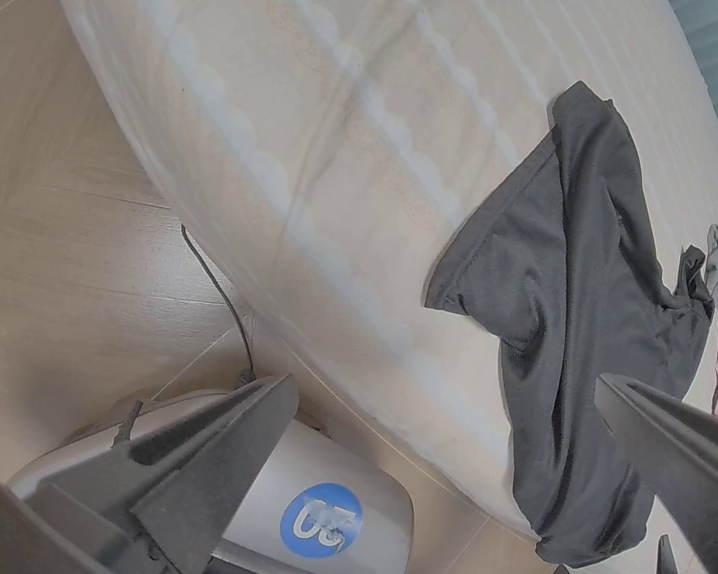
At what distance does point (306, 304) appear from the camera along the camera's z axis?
0.193m

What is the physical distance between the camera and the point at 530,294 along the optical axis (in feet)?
0.628

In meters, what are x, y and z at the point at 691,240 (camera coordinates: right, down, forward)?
(0.565, -0.056, 0.373)

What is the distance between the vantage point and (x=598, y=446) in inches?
10.11

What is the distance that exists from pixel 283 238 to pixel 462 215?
10.7cm

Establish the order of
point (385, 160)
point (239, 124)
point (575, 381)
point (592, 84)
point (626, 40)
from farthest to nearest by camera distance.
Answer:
point (626, 40), point (592, 84), point (575, 381), point (385, 160), point (239, 124)

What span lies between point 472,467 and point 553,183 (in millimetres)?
235

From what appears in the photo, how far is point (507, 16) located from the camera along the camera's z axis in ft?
0.668

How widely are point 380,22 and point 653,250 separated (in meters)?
0.342

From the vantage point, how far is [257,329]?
0.558 m

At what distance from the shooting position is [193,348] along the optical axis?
0.527 metres

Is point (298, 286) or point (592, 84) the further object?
point (592, 84)

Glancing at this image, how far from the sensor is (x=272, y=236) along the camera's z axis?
173 mm

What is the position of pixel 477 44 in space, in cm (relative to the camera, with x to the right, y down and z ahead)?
(8.2, -18.4, 19.3)

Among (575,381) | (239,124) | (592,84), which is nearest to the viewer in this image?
(239,124)

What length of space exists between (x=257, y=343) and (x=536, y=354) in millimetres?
463

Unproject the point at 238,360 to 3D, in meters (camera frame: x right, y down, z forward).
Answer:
(-0.200, 0.123, 0.550)

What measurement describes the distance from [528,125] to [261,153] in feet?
0.657

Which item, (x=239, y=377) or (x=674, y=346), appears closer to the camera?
(x=674, y=346)

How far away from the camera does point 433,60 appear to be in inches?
7.11

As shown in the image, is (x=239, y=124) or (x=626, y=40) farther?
(x=626, y=40)

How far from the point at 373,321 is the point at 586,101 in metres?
0.257

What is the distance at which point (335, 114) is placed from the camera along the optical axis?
163 mm
